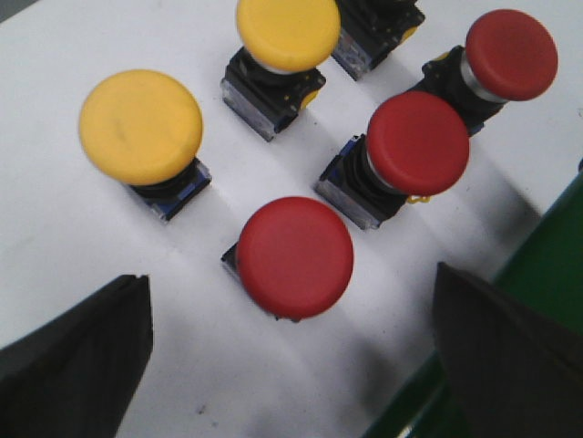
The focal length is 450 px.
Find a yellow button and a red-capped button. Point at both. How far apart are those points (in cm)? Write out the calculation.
Yellow button: pixel (140, 120), depth ~ 14.2 cm
Red-capped button: pixel (294, 246), depth ~ 14.0 cm
Difference across the image ~ 6.3 cm
Depth difference = 14.2 - 14.0 = 0.2 cm
Straight-line distance = sqrt(difference across the image**2 + depth difference**2) = sqrt(6.3**2 + 0.2**2) = 6.3 cm
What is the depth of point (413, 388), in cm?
15.0
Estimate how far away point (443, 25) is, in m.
0.262
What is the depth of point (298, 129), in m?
0.231
